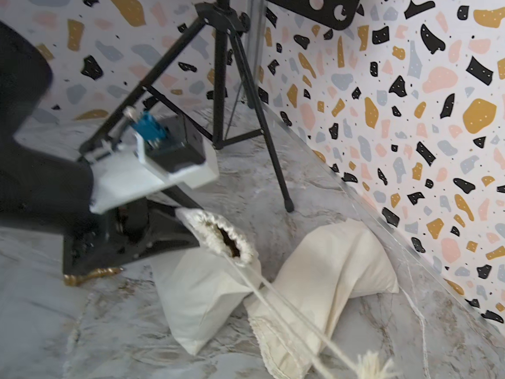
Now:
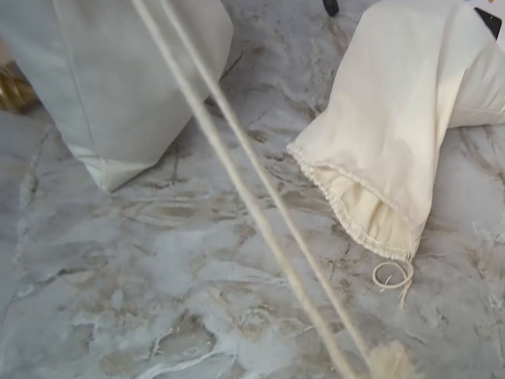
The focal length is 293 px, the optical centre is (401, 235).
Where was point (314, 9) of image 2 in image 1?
[278, 207]
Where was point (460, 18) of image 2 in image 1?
[362, 241]
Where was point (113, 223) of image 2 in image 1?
[125, 363]
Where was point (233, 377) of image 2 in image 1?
out of view
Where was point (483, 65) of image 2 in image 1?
[371, 270]
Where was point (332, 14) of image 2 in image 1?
[289, 211]
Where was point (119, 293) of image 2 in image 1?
out of view
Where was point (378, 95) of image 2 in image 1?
[306, 289]
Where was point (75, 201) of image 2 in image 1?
[102, 348]
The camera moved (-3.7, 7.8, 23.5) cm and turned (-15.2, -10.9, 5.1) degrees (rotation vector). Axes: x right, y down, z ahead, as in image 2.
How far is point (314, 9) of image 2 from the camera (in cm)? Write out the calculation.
Same point in image 1: (278, 207)
Lens distortion: small, but non-square pixels can throw off triangulation
Estimated depth ≈ 39.7 cm
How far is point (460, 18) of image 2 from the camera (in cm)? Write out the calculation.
Same point in image 1: (362, 241)
Lens distortion: small, but non-square pixels can throw off triangulation
Estimated depth ≈ 29.5 cm
